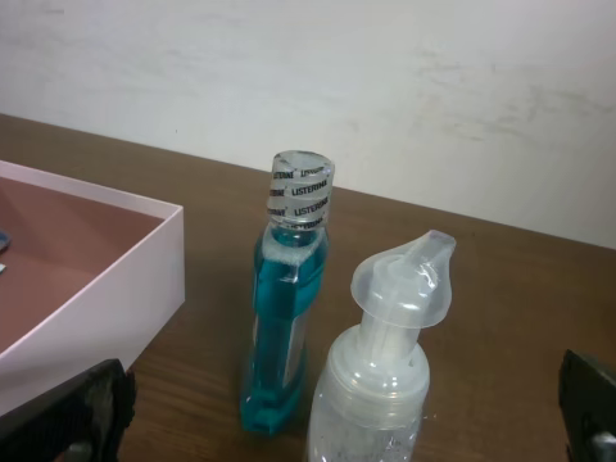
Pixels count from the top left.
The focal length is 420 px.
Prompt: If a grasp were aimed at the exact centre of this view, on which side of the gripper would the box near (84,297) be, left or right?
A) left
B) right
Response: A

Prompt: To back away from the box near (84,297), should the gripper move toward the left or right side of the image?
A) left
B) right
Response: B

